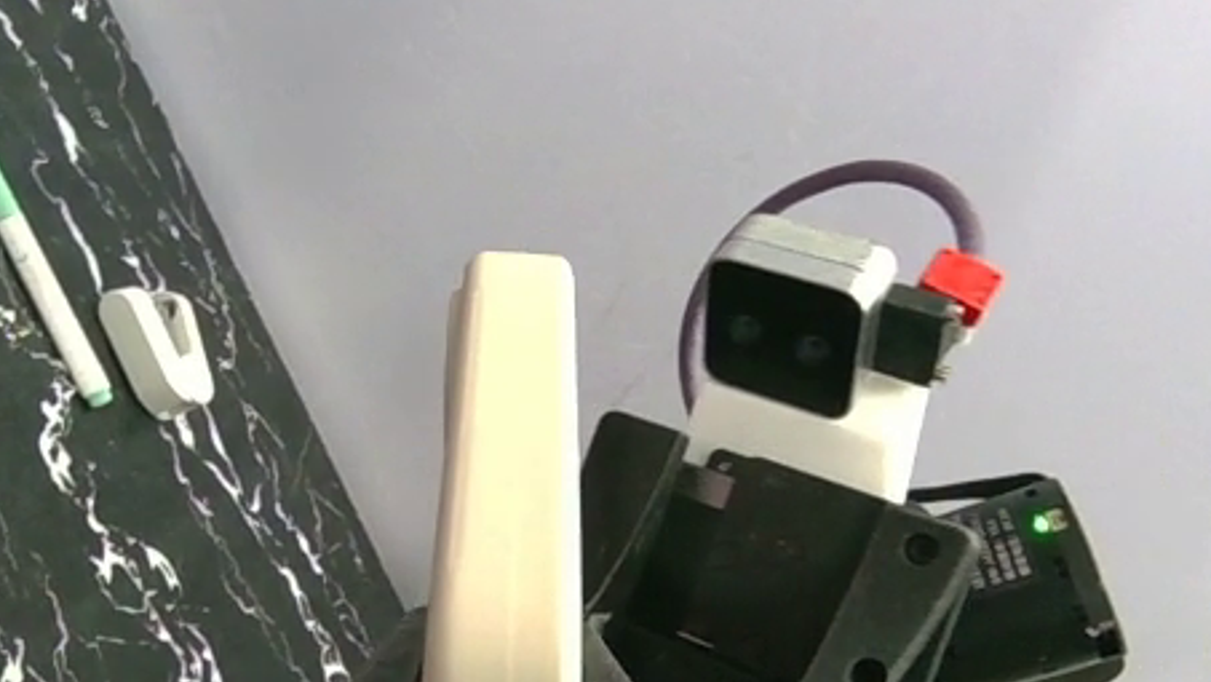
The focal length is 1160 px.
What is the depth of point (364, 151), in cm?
72.6
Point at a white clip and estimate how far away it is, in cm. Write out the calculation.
Position in the image: (151, 327)
Edges: (138, 290), (180, 417)
Size in the image = √((180 - 138)² + (417 - 290)²) = 134 px
Physical size ≈ 6.5 cm
Distance from the camera = focal length × physical size / size in the image = 1160 × 6.5 / 134 = 56.3 cm
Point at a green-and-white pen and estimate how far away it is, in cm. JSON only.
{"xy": [1, 207], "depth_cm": 51.6}
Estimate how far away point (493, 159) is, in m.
0.715
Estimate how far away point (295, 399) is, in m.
0.737
